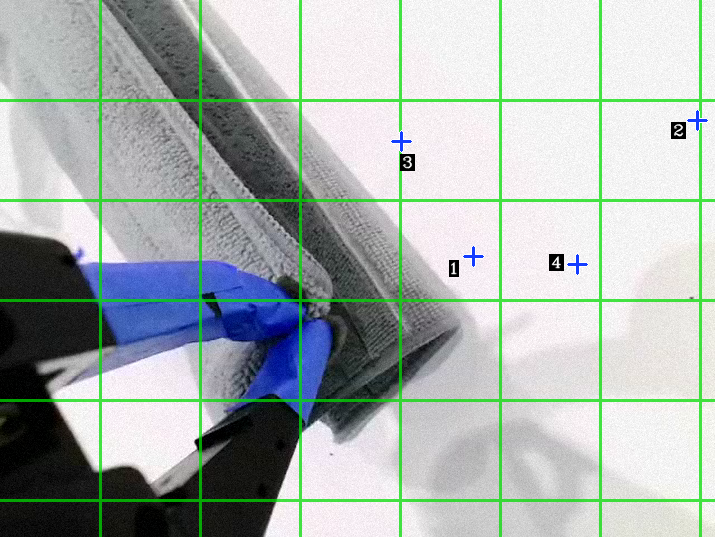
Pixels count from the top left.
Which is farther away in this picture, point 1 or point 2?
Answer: point 1
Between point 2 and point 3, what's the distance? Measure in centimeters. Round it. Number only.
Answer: 8
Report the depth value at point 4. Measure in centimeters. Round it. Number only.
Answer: 14
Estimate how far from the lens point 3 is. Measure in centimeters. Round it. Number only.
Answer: 16
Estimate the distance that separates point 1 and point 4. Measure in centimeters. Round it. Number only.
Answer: 3
